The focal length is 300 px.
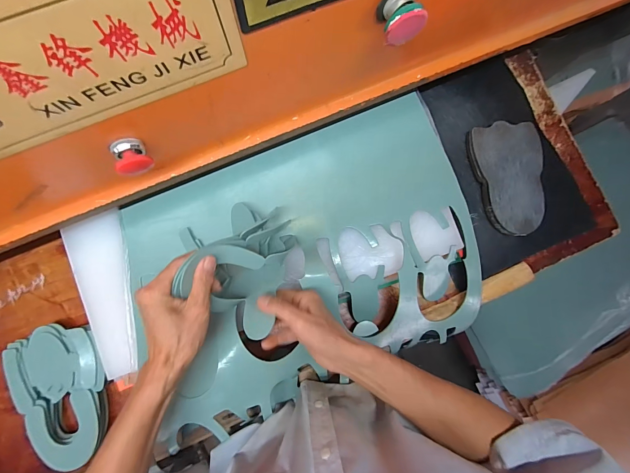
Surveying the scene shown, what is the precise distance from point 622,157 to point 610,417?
112.8 centimetres

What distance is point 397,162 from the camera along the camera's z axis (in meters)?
0.517

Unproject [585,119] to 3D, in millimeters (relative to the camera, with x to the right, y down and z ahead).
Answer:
(1160, -497, 1294)

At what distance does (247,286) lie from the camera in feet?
1.486

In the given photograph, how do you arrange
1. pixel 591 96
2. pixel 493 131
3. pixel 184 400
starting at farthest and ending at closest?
pixel 591 96 > pixel 493 131 > pixel 184 400

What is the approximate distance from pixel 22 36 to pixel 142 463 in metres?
0.376

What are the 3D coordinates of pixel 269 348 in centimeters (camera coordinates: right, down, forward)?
(-6.1, 15.2, 40.5)

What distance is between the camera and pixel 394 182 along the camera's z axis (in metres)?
0.511

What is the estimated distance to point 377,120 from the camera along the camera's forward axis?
0.522 metres

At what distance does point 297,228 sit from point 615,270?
3.955 feet

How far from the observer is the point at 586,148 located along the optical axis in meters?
1.246

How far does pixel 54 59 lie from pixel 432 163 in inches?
18.93

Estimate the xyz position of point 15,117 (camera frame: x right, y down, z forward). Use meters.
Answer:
(-0.238, -0.094, 0.246)

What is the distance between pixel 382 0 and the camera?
293mm

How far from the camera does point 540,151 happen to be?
1.780 feet

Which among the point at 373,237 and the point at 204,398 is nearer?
the point at 204,398

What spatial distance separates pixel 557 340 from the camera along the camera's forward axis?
99.0 cm

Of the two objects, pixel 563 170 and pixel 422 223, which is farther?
pixel 563 170

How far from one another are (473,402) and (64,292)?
635mm

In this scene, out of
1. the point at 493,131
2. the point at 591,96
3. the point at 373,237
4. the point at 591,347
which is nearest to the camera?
the point at 373,237

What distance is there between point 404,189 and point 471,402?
32.0cm

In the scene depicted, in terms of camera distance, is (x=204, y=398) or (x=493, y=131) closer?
(x=204, y=398)

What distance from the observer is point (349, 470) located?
273 millimetres
